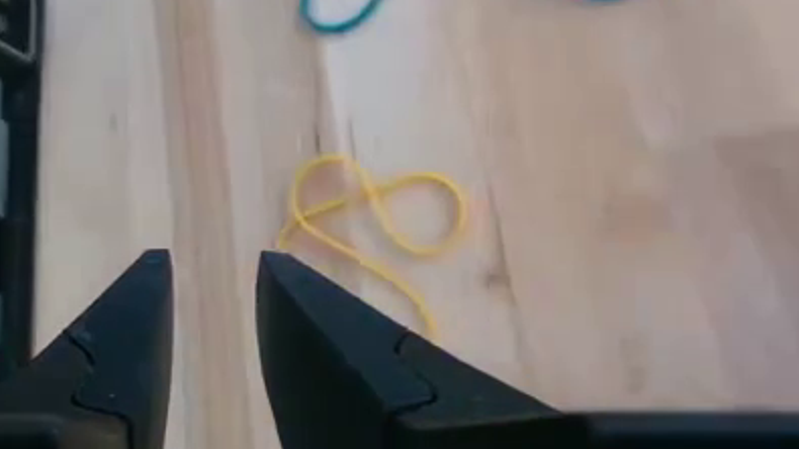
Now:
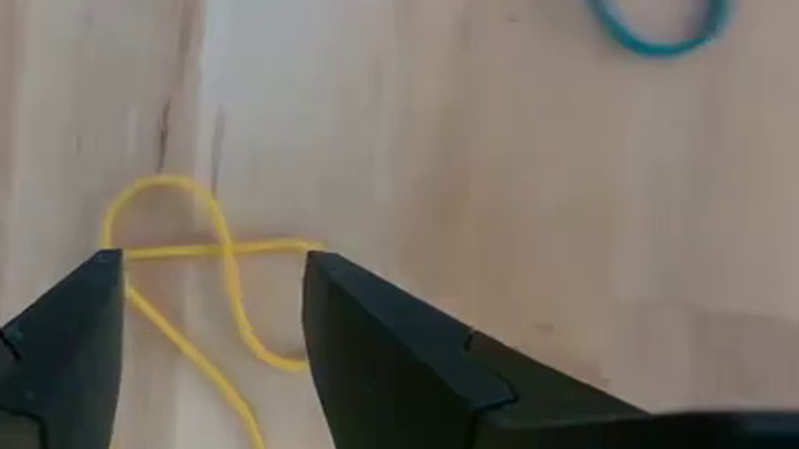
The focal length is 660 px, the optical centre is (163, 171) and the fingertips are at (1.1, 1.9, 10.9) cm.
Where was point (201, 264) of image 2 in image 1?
[357, 204]
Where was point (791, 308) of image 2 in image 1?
[786, 117]
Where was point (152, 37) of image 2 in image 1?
[298, 89]
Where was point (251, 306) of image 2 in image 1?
[397, 223]
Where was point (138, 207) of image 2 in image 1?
[310, 181]
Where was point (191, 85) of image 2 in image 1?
[327, 108]
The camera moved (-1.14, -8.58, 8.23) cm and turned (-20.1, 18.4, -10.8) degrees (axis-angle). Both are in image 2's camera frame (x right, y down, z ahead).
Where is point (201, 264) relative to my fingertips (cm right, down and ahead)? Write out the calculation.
Same point in image 1: (357, 204)
Lens distortion: small
With the camera's turn undone = (357, 204) rotated by (20.1, -18.4, 10.8) degrees = (155, -15)
Shift in y = -15 - 264 = -279 px
Pixels from centre = -15 - 171 = -186 px
Depth = (focal length · move down - pixels from centre · move ahead) / shift = (660 · (-8.58) - (-186) · 8.23) / (-279) = (-5662.8 - (-1530.78)) / (-279) = -4132.02 / (-279) = 14.8 cm
Right of the camera = (x - centre x) · depth / focal length = (201 - 163) · 14.8 / 660 = 0.9 cm
Down from the camera = (y - centre y) · depth / focal length = (264 - 171) · 14.8 / 660 = 2.1 cm
From the fingertips = (right, down, depth) - fingertips = (0.9, 2.1, 14.8) - (1.1, 1.9, 10.9) = (-0.2, 0.2, 3.9) cm
Would the fingertips close on that exact spot? no
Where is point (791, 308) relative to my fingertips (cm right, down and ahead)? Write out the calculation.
Same point in image 1: (786, 117)
Lens distortion: small
With the camera's turn undone = (786, 117) rotated by (20.1, -18.4, 10.8) degrees = (511, -9)
Shift in y = -9 - 308 = -317 px
Pixels from centre = -9 - 171 = -180 px
Depth = (focal length · move down - pixels from centre · move ahead) / shift = (660 · (-8.58) - (-180) · 8.23) / (-317) = (-5662.8 - (-1481.4)) / (-317) = -4181.4 / (-317) = 13.2 cm
Right of the camera ≈ 12.7 cm
Down from the camera ≈ 2.8 cm
From the fingertips = (right, down, depth) - fingertips = (12.7, 2.8, 13.2) - (1.1, 1.9, 10.9) = (11.6, 0.9, 2.3) cm
Would the fingertips close on that exact spot? no
